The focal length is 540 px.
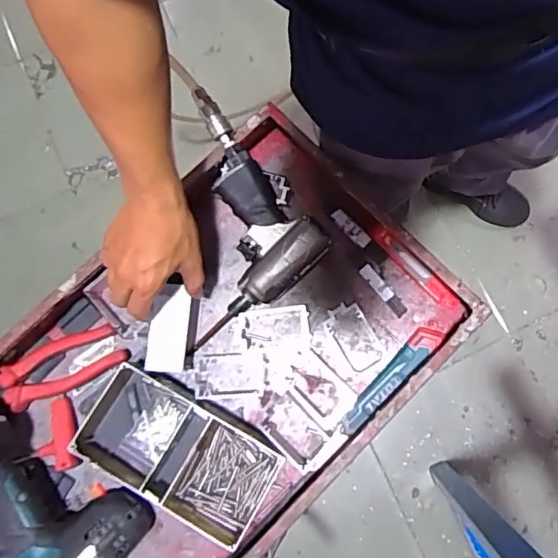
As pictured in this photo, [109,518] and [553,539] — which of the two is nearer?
[109,518]

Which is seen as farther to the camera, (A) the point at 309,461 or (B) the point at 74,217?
(B) the point at 74,217

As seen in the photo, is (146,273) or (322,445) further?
(322,445)

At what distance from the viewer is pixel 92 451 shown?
0.611 m

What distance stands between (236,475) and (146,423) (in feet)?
0.376

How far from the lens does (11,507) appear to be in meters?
0.585

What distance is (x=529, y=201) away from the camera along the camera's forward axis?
4.142 feet

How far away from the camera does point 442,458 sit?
3.898 ft

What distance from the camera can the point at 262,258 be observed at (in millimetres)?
616

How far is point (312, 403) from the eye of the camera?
2.058 feet

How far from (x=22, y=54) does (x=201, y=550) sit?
1.375 metres

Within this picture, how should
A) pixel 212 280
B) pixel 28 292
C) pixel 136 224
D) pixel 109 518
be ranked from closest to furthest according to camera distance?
pixel 136 224 < pixel 109 518 < pixel 212 280 < pixel 28 292

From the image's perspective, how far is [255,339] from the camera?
2.109 ft

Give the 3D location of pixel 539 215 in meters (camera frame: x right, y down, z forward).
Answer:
(0.650, -0.158, 1.260)

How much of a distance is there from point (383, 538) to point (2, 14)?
164.5cm

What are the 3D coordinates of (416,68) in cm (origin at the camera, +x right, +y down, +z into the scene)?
(10.4, -16.0, 38.4)

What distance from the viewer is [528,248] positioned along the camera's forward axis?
4.109 ft

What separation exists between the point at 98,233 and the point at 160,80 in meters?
1.036

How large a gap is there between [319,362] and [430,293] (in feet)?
0.501

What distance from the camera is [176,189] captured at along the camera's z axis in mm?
513

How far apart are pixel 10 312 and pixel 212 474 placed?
99.5cm

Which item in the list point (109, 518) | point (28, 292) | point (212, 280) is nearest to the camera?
point (109, 518)

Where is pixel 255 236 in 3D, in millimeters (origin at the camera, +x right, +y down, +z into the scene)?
(-24, -50, 617)
